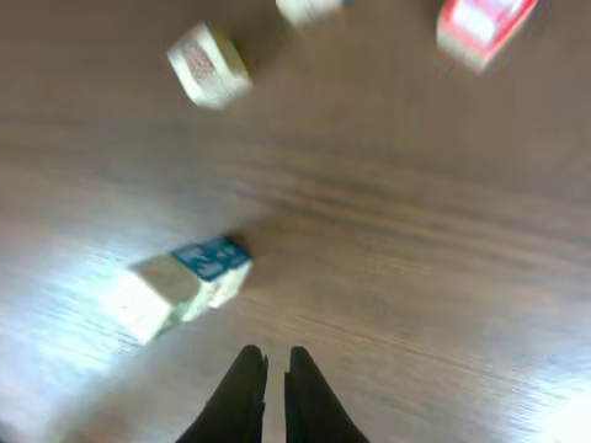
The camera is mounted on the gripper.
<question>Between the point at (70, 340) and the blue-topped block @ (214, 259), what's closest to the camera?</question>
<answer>the blue-topped block @ (214, 259)</answer>
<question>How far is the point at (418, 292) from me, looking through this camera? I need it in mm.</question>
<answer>239 mm</answer>
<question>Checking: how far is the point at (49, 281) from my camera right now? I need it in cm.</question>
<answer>33.8 cm</answer>
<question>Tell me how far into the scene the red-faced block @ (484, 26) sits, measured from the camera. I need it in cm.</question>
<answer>18.0 cm</answer>
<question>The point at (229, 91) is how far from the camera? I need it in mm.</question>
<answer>253 mm</answer>
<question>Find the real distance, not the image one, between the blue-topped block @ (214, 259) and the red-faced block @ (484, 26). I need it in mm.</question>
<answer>182 mm</answer>
